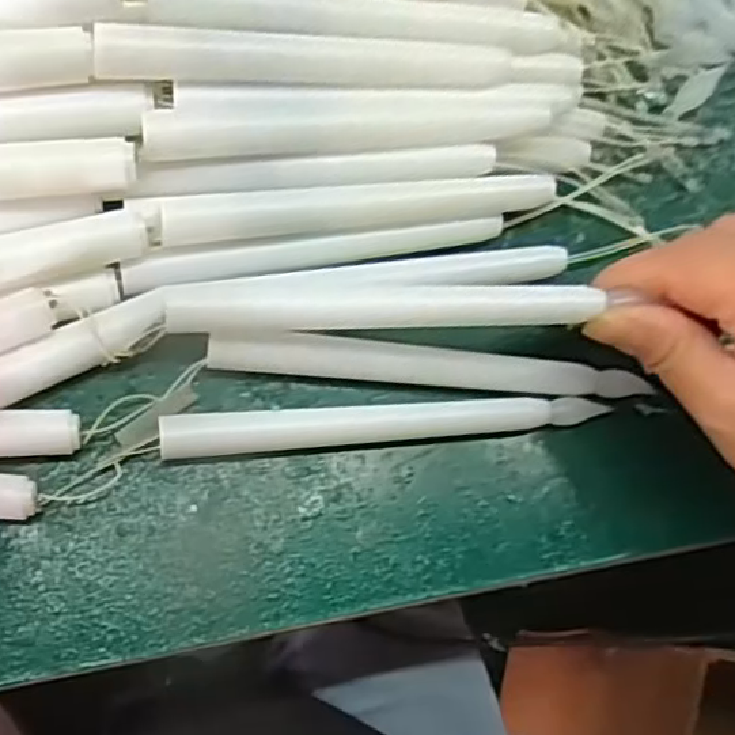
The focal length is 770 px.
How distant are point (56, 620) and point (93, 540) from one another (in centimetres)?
3.5

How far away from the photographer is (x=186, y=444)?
0.293 m

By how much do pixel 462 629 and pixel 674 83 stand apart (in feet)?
1.015

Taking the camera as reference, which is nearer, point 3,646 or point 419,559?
point 3,646

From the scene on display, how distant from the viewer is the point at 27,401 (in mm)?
295

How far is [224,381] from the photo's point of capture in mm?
317

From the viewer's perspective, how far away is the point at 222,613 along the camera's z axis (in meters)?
0.287

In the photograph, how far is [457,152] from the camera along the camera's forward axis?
342 mm

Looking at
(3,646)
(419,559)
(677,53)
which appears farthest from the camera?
(677,53)

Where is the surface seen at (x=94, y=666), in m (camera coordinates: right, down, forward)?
(-0.104, 0.114, 0.270)

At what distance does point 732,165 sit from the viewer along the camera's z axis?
15.31 inches

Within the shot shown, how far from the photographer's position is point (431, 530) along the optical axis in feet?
1.038

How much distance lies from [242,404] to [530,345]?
114 millimetres

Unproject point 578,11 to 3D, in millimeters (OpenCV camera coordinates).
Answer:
(68, -121, 360)

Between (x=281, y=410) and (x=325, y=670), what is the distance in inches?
9.42

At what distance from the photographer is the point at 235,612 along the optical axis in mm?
288

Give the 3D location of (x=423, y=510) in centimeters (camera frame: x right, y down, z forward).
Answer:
(2.1, 5.8, 31.8)

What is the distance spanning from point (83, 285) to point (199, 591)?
0.126 m

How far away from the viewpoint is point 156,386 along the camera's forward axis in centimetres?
31.0

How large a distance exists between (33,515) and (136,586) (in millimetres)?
50

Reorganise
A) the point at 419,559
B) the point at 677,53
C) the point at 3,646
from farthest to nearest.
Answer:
the point at 677,53 → the point at 419,559 → the point at 3,646

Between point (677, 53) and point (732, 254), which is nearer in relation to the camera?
point (732, 254)

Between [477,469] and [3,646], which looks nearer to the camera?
[3,646]
